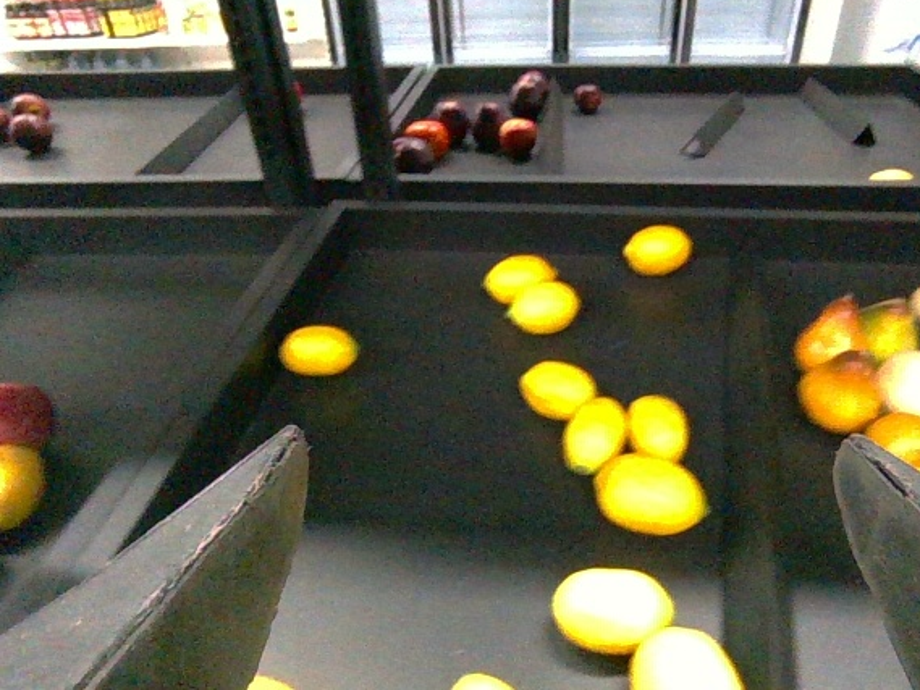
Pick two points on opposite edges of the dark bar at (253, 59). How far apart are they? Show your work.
Actual size ≈ 7.0 cm
Endpoints: (235, 64), (287, 51)
Size in the image = √((287 - 235)² + (64 - 51)²) = 54 px
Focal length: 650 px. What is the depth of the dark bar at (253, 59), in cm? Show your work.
Depth = focal length · actual size / size in the image = 650 · 7.0 / 54 = 84.3 cm
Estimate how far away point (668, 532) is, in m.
0.547
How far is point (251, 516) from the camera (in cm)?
8.0
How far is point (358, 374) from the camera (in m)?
0.767
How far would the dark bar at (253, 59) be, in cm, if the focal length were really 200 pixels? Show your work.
Depth = focal length · actual size / size in the image = 200 · 7.0 / 54 = 25.9 cm
